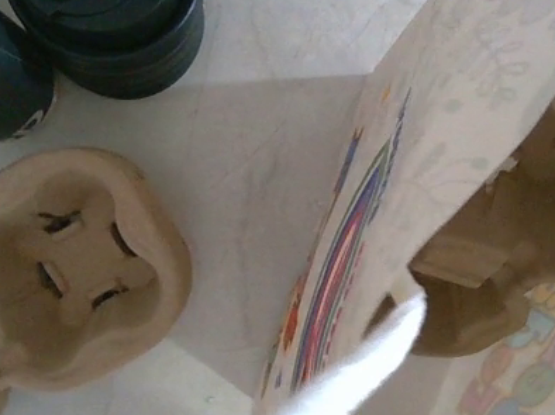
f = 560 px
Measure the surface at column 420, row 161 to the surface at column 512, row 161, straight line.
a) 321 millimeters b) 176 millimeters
b) 176 millimeters
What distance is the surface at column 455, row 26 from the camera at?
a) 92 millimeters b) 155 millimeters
a) 92 millimeters
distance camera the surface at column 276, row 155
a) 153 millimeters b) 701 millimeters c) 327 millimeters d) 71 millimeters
c) 327 millimeters
